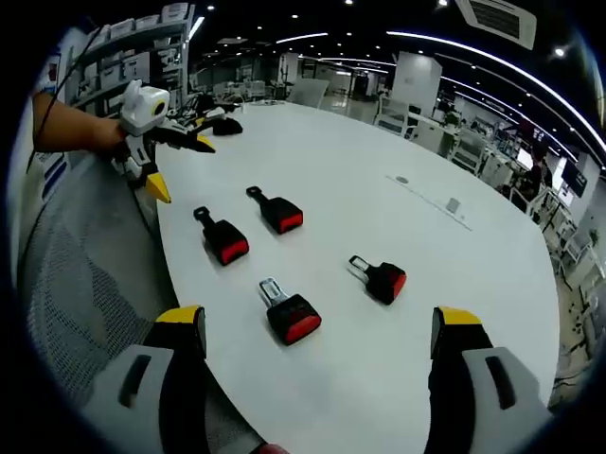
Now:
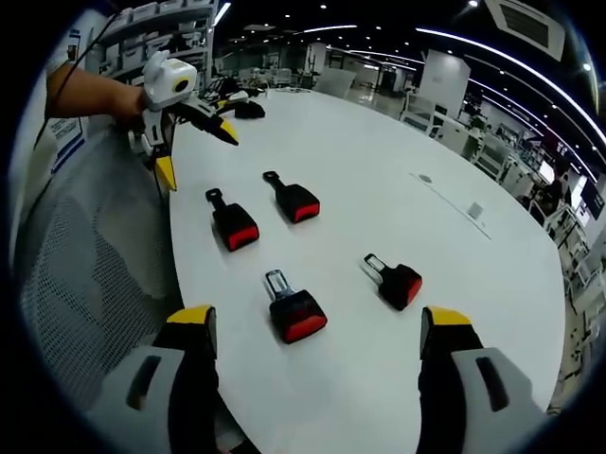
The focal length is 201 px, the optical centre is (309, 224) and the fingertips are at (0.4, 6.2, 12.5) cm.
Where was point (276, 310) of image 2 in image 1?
[273, 315]
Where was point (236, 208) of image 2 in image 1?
[224, 224]
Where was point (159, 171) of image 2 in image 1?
[151, 186]
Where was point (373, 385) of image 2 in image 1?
[373, 376]
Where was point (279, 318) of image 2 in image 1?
[277, 322]
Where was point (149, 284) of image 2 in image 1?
[146, 307]
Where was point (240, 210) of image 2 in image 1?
[229, 226]
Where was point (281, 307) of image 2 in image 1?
[278, 312]
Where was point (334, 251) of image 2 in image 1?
[320, 256]
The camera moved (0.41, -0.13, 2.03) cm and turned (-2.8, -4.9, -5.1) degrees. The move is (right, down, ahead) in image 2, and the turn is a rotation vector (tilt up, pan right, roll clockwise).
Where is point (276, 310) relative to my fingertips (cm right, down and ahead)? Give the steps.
Match in image 1: (273, 315)
Lens distortion: too large to triangulate
Depth ≈ 19.9 cm
Right of the camera ≈ -3.5 cm
Down from the camera ≈ 9.2 cm
Offset = (right, down, depth) - fingertips = (-3.5, 9.2, 19.9) - (0.4, 6.2, 12.5) = (-3.9, 3.0, 7.4) cm
If I closed now, would that point be between the fingertips? no
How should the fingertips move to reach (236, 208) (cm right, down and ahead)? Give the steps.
Match in image 1: (224, 224)
Lens distortion: small
Without the rotation = (224, 224) rotated by (2.8, 4.9, 5.1) degrees = (244, 208)
Disparity in x = 244 - 236 = 8 px, too small to triangulate
Depth ≈ 29.6 cm
Right of the camera ≈ -11.4 cm
Down from the camera ≈ -2.5 cm
Offset = (right, down, depth) - fingertips = (-11.4, -2.5, 29.6) - (0.4, 6.2, 12.5) = (-11.8, -8.7, 17.1) cm
If I closed now, would that point be between the fingertips? no
